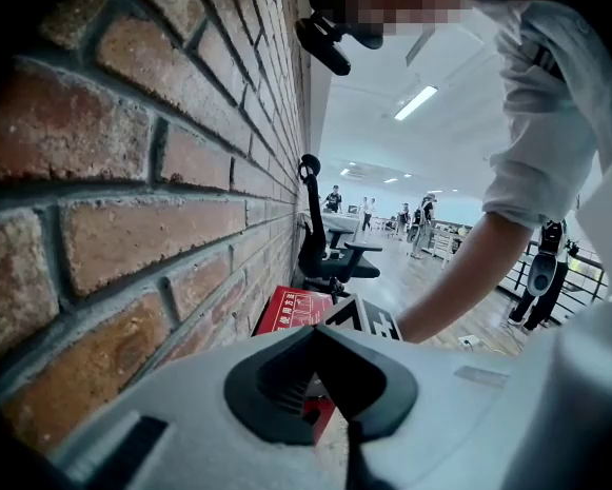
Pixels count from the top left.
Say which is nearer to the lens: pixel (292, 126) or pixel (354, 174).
pixel (292, 126)

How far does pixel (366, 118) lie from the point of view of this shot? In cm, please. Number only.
313

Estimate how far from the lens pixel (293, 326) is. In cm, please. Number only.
37

